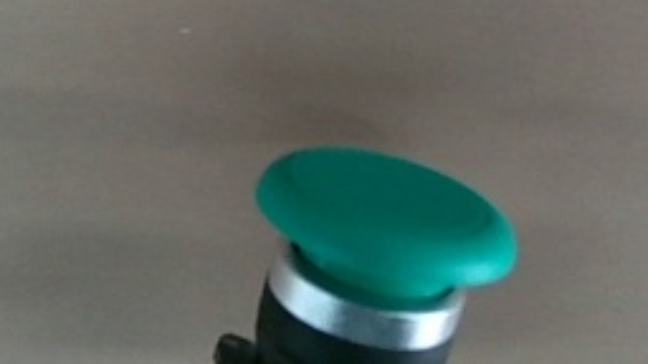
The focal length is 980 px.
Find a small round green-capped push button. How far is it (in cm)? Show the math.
Location: (383, 223)
Opposite edges: (257, 187), (506, 271)
Apparent span = √((506 - 257)² + (271 - 187)²) = 263 px
Real span ≈ 4.0 cm
Distance from the camera = focal length · real span / apparent span = 980 · 4.0 / 263 = 14.9 cm
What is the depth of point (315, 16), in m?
0.19
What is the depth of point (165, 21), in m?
0.19
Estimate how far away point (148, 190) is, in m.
0.20
